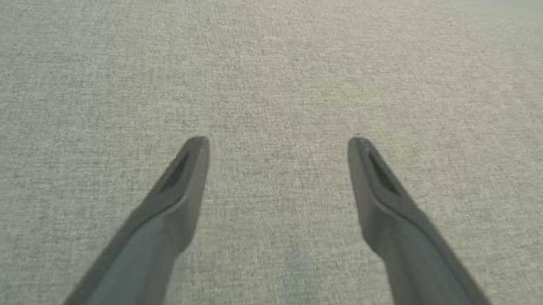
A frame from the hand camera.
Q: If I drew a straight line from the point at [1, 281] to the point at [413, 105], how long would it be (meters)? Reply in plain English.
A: Taking depth into account, the point at [1, 281] and the point at [413, 105] are 0.214 meters apart.
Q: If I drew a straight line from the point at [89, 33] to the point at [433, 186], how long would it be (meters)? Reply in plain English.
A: Taking depth into account, the point at [89, 33] and the point at [433, 186] are 0.210 meters apart.
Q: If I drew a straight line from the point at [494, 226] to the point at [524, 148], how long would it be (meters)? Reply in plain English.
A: Taking depth into account, the point at [494, 226] and the point at [524, 148] are 0.067 meters apart.
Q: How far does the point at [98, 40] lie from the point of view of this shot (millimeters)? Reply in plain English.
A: From the viewpoint of this photo, the point at [98, 40] is 197 millimeters away.
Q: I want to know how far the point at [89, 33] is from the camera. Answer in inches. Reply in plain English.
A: The camera sees the point at [89, 33] at a depth of 7.9 inches.
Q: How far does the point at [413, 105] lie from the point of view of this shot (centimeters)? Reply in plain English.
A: The camera sees the point at [413, 105] at a depth of 21.0 centimeters.
